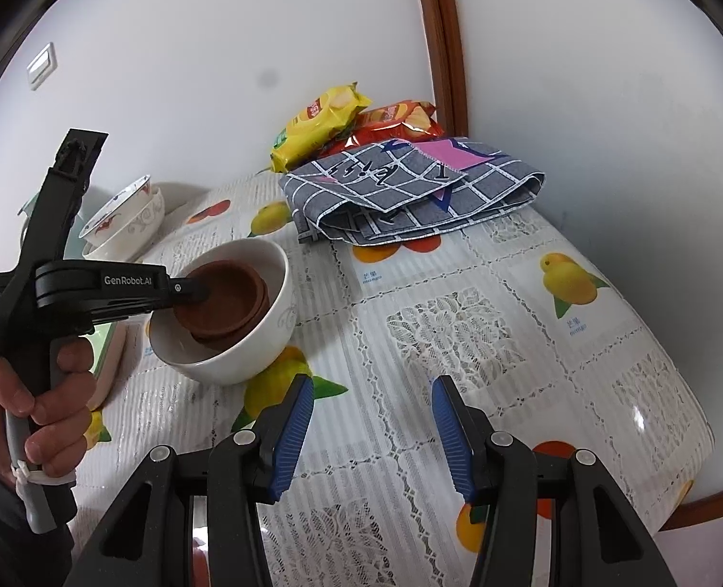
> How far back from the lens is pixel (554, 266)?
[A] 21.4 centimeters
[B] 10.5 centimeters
A
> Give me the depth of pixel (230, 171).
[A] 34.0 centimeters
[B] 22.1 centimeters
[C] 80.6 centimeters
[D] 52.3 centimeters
D
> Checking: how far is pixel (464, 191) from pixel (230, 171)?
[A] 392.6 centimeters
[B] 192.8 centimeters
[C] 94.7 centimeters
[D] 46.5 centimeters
D
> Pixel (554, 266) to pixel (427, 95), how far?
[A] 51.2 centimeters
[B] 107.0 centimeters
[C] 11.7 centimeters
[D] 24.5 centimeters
A
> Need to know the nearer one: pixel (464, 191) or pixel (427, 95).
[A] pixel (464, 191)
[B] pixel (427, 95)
A
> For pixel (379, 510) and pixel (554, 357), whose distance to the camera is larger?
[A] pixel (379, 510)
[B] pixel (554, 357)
B
